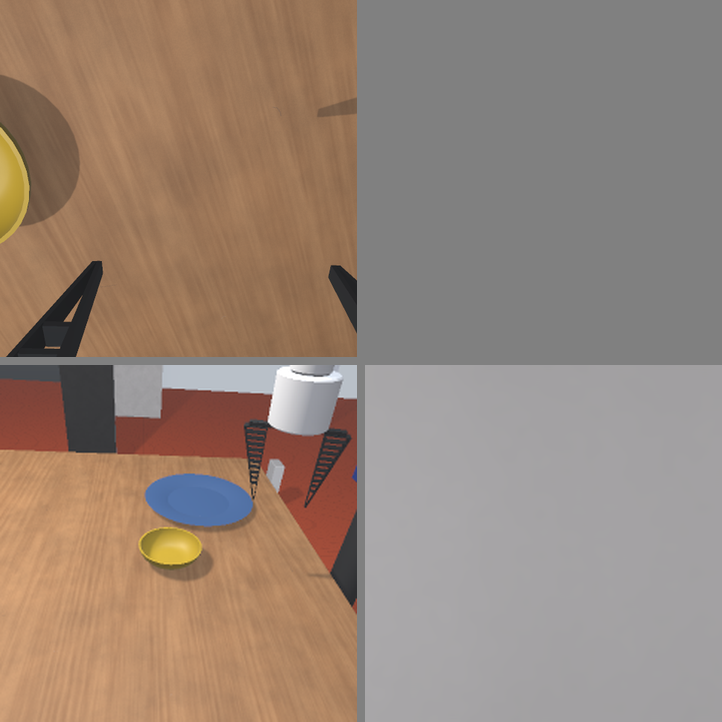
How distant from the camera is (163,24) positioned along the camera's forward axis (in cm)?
21.4

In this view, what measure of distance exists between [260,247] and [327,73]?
0.446ft

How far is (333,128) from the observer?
23.8 centimetres

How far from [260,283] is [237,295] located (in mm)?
22

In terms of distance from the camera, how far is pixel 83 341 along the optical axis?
1.014 ft

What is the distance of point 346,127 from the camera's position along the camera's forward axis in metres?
0.237

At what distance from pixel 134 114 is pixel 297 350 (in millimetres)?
255

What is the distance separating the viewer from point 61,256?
0.906ft

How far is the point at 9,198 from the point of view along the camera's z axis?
0.248 meters

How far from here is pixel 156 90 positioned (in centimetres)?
22.9

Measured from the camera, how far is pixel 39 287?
287 millimetres

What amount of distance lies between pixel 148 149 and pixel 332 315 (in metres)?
0.215

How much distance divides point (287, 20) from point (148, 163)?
5.08 inches

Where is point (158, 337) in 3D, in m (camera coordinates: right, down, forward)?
(-0.018, 0.141, 0.308)

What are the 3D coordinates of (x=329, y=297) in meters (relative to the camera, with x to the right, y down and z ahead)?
(0.128, 0.101, 0.292)

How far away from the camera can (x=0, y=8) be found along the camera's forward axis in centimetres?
21.1

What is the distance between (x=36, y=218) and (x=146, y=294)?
107 millimetres

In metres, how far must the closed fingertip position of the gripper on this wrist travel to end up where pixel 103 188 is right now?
0.159

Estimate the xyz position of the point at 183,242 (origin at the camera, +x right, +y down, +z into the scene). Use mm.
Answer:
(4, 50, 271)

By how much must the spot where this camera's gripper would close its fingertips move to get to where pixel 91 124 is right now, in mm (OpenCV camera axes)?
(-71, -66, 125)
